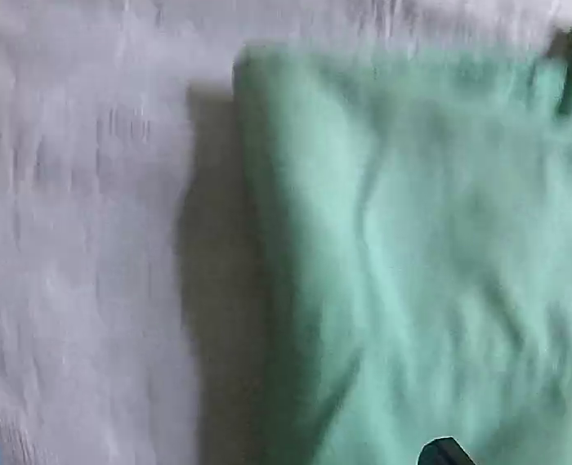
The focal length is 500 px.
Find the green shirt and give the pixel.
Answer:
(484, 292)

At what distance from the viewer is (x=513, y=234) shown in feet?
0.569

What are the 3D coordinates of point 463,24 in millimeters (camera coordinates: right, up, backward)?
(102, 116, -252)

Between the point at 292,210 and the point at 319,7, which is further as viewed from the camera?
the point at 319,7

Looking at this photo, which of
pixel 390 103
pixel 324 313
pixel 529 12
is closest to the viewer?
pixel 324 313

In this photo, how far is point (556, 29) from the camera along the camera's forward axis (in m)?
0.298

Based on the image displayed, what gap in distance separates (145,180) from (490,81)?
0.173 metres

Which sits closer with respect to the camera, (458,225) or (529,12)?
(458,225)

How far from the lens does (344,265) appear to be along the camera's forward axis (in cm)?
14.6

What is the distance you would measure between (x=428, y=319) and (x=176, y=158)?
95 millimetres

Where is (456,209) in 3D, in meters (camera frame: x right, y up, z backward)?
(0.061, 0.009, -0.172)

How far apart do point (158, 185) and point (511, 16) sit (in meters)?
0.257

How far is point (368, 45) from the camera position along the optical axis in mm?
219

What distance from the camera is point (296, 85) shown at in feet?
0.591

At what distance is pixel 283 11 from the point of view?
216 mm

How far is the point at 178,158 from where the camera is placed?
0.536 ft

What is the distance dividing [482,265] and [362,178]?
0.050m

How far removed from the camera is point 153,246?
146 millimetres
